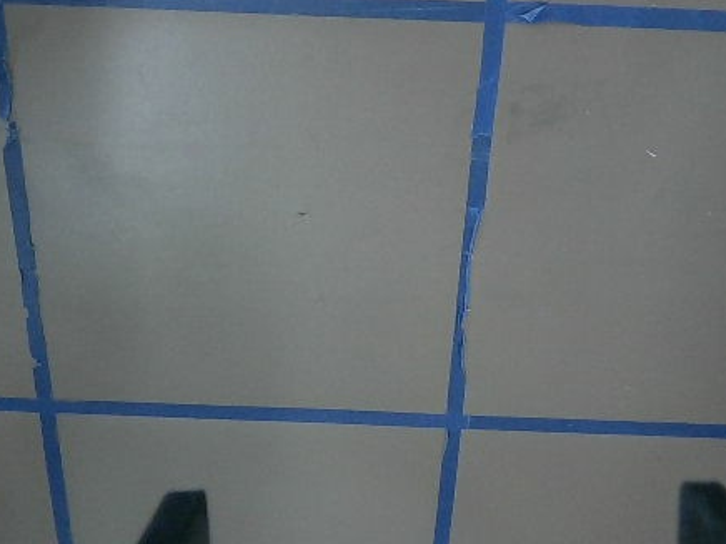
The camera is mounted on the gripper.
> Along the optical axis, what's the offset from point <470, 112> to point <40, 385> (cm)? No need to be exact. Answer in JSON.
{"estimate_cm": 8}
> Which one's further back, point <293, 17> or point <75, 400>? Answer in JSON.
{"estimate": "point <75, 400>"}
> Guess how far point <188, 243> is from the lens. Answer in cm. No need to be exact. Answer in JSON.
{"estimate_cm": 42}
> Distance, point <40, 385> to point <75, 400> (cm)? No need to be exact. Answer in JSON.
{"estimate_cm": 2}
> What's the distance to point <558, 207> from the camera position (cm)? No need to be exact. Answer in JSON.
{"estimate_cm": 40}
